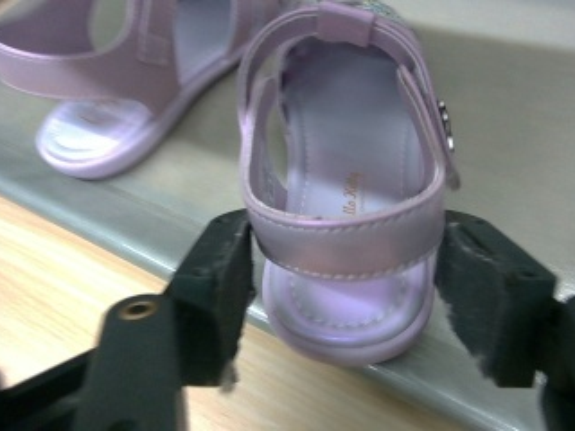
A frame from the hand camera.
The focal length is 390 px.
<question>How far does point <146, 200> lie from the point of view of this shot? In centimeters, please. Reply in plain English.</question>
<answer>Point <146, 200> appears at a camera distance of 17.3 cm.</answer>
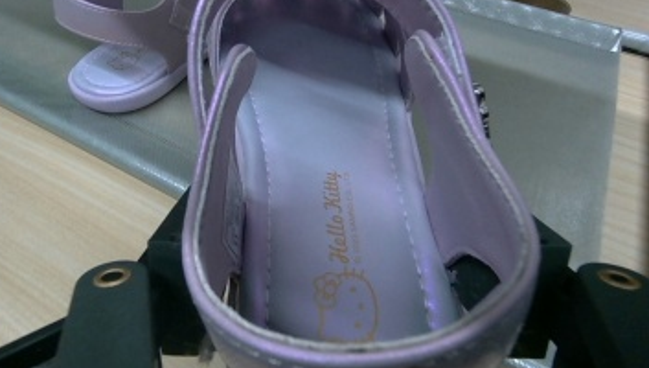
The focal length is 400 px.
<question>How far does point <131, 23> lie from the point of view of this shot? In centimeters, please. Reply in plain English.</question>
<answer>Point <131, 23> appears at a camera distance of 18.1 cm.</answer>
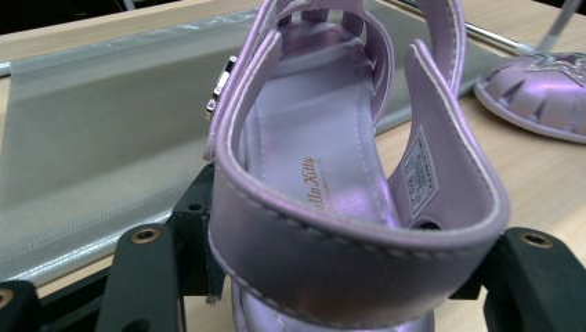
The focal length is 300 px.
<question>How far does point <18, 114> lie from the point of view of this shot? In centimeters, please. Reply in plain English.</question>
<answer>Point <18, 114> appears at a camera distance of 24.5 cm.</answer>
